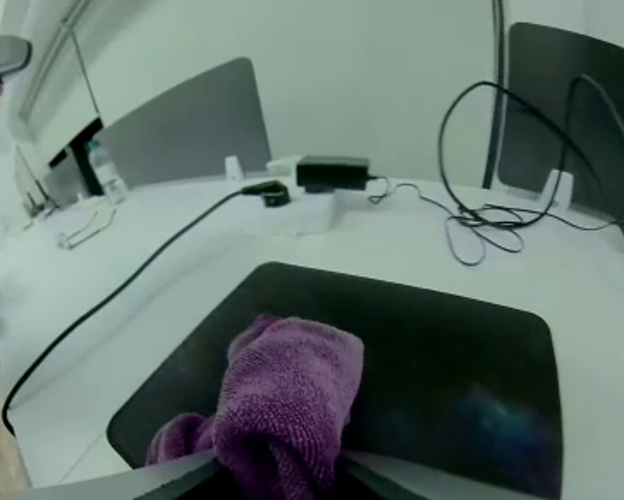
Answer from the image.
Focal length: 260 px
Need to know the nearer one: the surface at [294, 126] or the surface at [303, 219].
The nearer one is the surface at [303, 219].

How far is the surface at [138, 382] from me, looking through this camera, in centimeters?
Roughly 14.9 centimeters from the viewpoint.

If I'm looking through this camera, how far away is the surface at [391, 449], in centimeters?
It's about 10.0 centimeters away.

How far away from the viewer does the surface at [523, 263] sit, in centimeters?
22.7 centimeters, roughly.

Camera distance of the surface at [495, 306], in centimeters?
Close to 17.8 centimeters.

